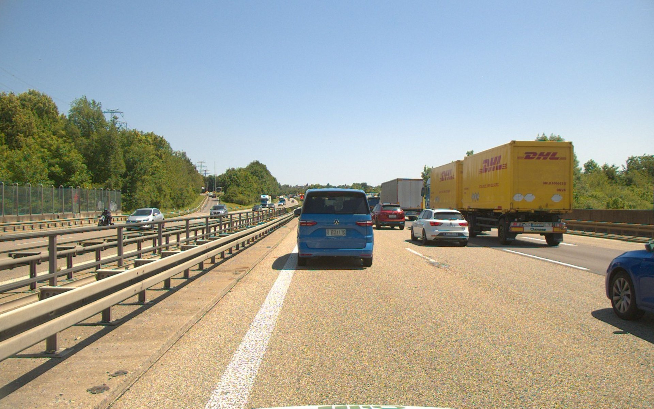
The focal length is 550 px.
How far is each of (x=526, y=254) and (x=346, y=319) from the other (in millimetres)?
12143

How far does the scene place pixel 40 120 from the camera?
3017 inches

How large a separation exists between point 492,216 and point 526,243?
423cm

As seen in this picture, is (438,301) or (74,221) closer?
(438,301)

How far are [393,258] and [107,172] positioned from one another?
60.0 m

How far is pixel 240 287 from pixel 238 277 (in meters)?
0.82

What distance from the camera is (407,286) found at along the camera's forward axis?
10.1 m

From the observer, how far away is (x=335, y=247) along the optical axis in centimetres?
1276

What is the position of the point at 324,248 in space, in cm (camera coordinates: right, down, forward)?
(-18, 104, 1274)

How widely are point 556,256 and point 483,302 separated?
9.38 meters

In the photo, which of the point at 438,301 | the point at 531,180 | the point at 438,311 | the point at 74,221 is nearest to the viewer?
the point at 438,311

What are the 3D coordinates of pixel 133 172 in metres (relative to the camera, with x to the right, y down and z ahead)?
(-28.08, -3.89, 77.66)

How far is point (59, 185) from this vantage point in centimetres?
5987

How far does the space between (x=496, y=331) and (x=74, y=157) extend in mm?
61755

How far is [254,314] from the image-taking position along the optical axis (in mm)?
7701

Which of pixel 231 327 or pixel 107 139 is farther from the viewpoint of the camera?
pixel 107 139

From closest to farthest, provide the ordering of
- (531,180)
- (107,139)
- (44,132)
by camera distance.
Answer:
1. (531,180)
2. (107,139)
3. (44,132)

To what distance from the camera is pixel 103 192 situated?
6193cm

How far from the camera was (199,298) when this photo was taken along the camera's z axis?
27.2 ft

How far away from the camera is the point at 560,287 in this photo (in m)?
10.4

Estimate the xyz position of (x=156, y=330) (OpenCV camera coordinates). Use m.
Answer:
(-1.99, 1.39, 6.23)

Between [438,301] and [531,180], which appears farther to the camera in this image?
[531,180]

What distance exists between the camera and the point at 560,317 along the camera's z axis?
7592 millimetres
